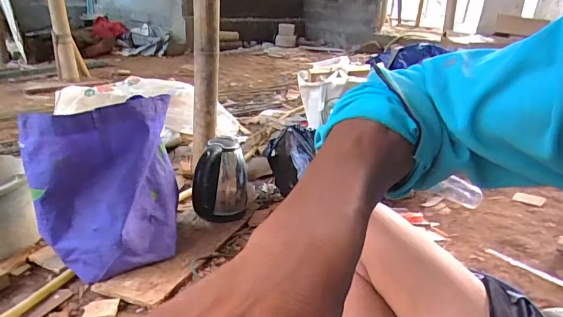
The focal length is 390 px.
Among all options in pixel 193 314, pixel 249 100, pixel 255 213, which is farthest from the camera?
pixel 249 100

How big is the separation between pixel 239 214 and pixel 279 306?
965 mm

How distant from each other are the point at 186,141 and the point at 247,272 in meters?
1.593

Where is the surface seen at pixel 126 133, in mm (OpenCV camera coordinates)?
(-335, -54, 852)

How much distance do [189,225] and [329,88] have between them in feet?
2.720

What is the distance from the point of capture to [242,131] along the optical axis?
1.883 meters

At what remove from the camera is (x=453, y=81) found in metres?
0.312

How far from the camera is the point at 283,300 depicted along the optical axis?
0.172 meters

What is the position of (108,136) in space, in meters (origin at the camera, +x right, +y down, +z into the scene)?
(-0.364, -0.047, 0.832)

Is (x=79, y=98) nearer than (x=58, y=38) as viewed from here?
Yes

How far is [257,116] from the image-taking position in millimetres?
2138

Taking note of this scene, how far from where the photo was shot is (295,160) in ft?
3.866

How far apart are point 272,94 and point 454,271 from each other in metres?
2.121

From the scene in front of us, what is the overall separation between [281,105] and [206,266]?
5.021 ft

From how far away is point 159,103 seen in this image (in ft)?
2.946

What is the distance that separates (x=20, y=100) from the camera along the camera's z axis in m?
2.308

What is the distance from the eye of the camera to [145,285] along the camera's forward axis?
0.844 metres

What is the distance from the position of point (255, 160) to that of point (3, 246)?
0.863 meters

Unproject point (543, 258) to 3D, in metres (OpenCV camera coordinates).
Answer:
(0.601, 0.230, 0.905)

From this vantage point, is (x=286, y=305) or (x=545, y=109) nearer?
(x=286, y=305)

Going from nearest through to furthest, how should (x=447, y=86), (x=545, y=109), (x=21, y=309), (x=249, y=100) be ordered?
(x=545, y=109), (x=447, y=86), (x=21, y=309), (x=249, y=100)

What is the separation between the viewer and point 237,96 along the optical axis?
97.06 inches

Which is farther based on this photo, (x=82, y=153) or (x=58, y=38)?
(x=58, y=38)
